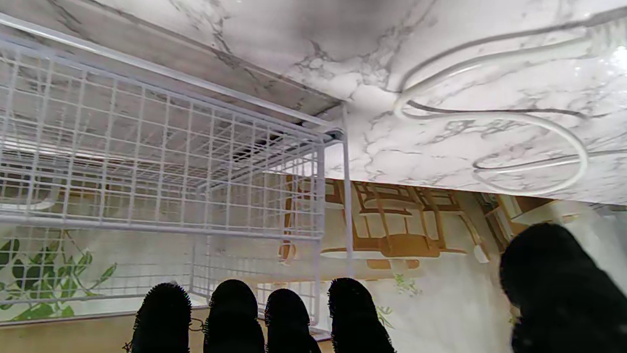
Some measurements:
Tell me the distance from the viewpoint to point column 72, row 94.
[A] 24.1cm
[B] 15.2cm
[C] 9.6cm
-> A
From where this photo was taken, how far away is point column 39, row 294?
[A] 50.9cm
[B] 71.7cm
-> A
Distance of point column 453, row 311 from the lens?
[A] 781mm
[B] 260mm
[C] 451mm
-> A
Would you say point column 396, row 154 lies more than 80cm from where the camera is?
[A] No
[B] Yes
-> A
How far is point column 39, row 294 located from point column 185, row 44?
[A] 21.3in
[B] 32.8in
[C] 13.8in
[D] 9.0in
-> A
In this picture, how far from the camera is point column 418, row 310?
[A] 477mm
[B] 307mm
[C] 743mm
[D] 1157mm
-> C
